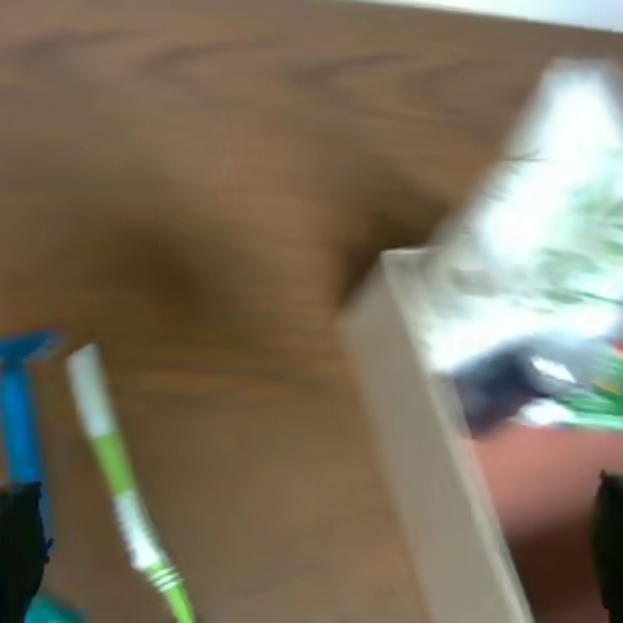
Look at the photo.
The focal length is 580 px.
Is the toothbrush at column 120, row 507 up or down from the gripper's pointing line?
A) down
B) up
A

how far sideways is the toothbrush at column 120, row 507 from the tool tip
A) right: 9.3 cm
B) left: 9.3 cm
B

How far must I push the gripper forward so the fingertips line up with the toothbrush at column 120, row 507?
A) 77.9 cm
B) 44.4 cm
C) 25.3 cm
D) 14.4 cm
D

